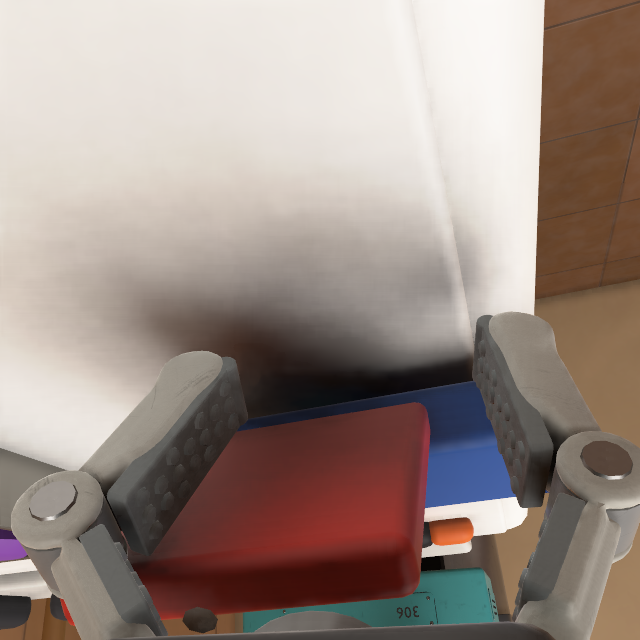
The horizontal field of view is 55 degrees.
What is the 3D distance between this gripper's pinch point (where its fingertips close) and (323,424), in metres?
0.040

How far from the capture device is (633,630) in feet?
5.038

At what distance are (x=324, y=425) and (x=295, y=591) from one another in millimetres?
65

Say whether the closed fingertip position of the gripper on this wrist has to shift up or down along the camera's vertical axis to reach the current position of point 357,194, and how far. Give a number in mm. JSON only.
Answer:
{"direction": "up", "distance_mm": 31}

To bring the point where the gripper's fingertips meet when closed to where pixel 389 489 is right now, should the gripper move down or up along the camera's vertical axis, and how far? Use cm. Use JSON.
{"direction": "down", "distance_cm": 1.9}

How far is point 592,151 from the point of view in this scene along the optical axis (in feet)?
4.492

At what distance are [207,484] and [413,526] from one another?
52 millimetres

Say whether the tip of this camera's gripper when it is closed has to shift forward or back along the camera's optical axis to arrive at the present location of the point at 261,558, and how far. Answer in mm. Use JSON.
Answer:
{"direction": "back", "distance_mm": 27}

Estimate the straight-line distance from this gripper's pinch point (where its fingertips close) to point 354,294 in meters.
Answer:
0.020

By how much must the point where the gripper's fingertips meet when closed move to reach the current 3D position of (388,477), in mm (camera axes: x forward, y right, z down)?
(-9, 9, 18)

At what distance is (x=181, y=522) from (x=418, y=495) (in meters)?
0.043

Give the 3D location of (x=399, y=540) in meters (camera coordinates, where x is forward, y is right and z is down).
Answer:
(0.089, 0.011, 0.032)

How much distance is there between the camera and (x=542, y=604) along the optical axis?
7.4 cm

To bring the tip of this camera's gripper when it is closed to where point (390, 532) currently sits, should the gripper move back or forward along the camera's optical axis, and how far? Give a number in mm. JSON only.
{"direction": "back", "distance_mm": 30}

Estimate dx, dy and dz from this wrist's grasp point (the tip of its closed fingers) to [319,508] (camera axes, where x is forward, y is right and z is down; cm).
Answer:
(-1.6, -0.3, 2.2)

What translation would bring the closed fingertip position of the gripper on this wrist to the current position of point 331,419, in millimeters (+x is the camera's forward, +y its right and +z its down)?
(39, 0, 16)

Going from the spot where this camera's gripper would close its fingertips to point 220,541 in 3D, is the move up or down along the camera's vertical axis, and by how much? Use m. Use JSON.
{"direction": "down", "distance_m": 0.026}

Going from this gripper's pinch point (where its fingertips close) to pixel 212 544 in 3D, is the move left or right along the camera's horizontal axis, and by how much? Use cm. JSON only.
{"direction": "left", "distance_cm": 2.0}

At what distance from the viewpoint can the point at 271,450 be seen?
5.65 inches

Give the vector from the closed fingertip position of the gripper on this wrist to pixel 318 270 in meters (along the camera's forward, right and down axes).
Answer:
(0.002, -0.003, -0.020)
